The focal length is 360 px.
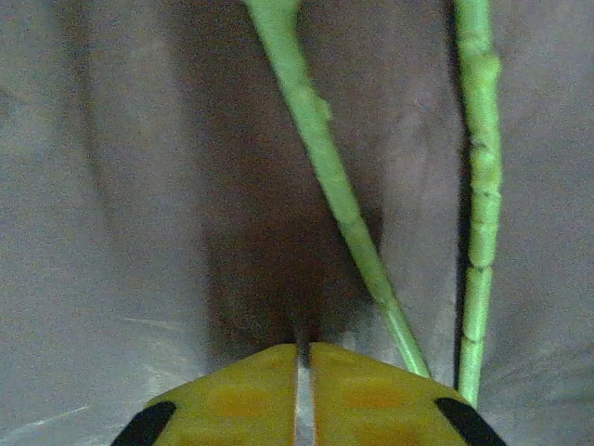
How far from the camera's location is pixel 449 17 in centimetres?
6.0

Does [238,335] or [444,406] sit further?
[238,335]

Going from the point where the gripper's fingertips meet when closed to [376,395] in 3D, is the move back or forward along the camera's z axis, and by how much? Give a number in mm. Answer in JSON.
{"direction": "back", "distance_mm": 22}

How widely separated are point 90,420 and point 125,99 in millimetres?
91

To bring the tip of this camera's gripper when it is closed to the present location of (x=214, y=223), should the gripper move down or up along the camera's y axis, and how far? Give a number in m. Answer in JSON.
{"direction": "up", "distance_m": 0.035}

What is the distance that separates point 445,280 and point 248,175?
0.172 ft

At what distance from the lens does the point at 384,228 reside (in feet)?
0.26

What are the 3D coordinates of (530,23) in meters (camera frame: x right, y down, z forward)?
(0.040, -0.034, 0.061)

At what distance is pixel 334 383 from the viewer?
0.07m

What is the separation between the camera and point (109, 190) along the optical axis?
0.07 meters

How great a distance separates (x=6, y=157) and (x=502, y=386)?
135mm

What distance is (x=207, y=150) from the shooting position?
0.225 feet

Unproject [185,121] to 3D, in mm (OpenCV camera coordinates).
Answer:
(-21, -18, 66)

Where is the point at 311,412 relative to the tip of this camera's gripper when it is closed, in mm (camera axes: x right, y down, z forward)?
(2, 20, 12)

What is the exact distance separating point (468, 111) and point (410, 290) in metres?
0.04

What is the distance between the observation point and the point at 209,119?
0.07 metres

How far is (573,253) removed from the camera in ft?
0.28

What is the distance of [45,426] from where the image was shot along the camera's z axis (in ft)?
0.33

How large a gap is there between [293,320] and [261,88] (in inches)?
2.12

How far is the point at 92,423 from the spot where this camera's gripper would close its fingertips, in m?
0.07

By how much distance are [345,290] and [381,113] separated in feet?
0.13

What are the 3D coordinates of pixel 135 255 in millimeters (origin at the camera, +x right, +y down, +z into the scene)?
(-36, 7, 78)

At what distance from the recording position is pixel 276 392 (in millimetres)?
67

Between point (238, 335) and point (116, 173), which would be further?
point (238, 335)

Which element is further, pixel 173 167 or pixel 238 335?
pixel 238 335
